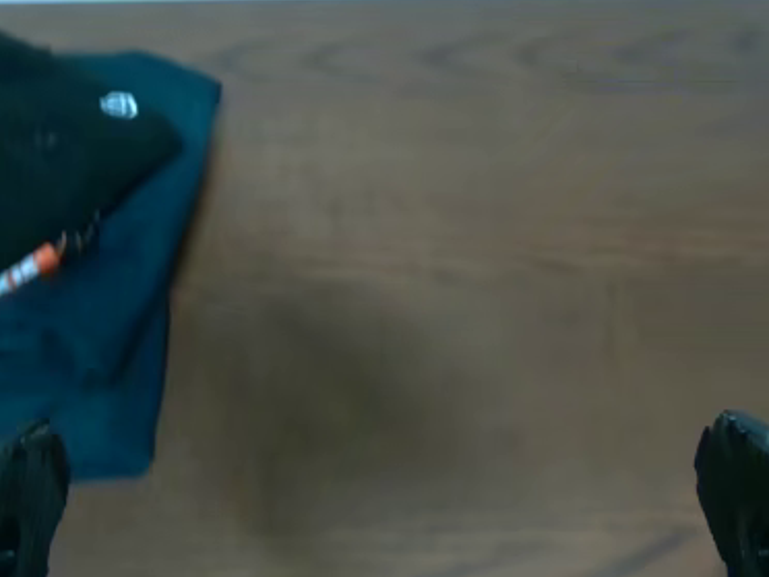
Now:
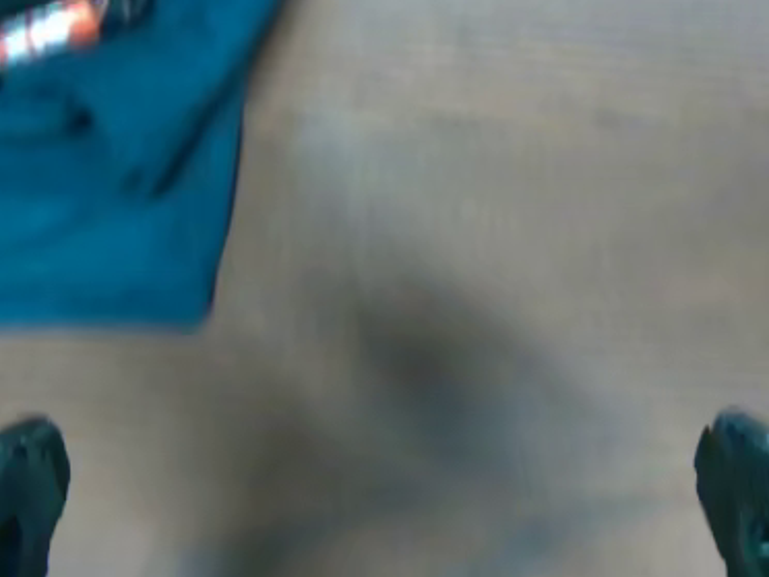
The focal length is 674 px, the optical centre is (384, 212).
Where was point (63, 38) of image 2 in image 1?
[34, 274]
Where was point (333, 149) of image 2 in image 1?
[237, 322]
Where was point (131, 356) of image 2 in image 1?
[96, 505]
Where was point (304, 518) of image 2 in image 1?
out of view
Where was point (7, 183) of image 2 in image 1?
out of view
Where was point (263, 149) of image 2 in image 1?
[184, 326]
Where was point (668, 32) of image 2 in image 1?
[486, 201]
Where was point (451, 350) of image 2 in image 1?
[326, 477]
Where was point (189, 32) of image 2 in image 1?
[125, 257]
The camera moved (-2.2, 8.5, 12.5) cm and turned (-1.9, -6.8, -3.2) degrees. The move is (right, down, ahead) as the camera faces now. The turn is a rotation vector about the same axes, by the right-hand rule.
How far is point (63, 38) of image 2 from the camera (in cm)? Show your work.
In image 1: (34, 274)
Lens distortion: small
With the camera's turn undone = (34, 274) rotated by (1.9, 6.8, 3.2) degrees = (129, 232)
Shift in y = 232 - 38 = 194 px
Pixels from centre = 232 - 212 = 20 px
Depth = (focal length * move down - pixels from centre * move ahead) / shift = (674 * 8.5 - 20 * 12.5) / 194 = (5729 - 250) / 194 = 5479 / 194 = 28.2 cm
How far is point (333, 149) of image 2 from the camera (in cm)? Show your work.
In image 1: (237, 322)
Lens distortion: small
With the camera's turn undone = (237, 322) rotated by (1.9, 6.8, 3.2) degrees = (314, 291)
Shift in y = 291 - 149 = 142 px
Pixels from centre = 291 - 212 = 79 px
Depth = (focal length * move down - pixels from centre * move ahead) / shift = (674 * 8.5 - 79 * 12.5) / 142 = (5729 - 987.5) / 142 = 4741.5 / 142 = 33.4 cm
